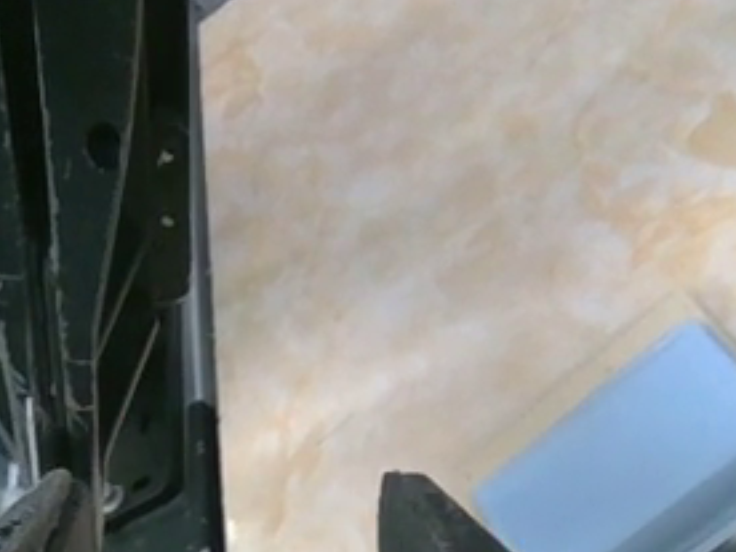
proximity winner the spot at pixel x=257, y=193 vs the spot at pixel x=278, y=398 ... the spot at pixel x=278, y=398
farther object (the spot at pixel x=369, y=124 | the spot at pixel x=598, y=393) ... the spot at pixel x=369, y=124
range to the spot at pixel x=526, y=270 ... 460 millimeters
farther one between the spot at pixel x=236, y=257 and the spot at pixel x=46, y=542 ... the spot at pixel x=236, y=257
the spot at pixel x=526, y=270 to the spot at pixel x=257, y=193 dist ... 188 millimeters
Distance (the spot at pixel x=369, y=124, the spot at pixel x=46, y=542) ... 470 millimeters
